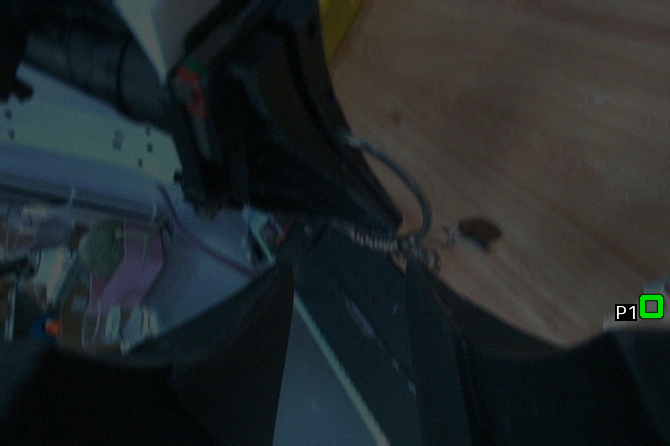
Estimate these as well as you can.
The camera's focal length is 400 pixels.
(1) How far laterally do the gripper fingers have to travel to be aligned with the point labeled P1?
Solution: 19.9 centimetres to the right
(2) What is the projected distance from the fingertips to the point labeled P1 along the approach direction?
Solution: 3.8 centimetres
